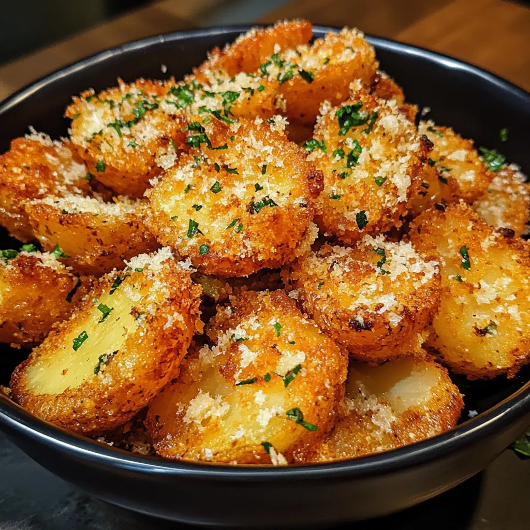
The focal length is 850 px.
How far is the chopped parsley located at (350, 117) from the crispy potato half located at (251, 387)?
8.5 centimetres
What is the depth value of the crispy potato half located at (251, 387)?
21.1 centimetres
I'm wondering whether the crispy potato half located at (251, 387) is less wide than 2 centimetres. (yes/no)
No
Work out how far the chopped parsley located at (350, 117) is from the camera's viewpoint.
24.5 centimetres
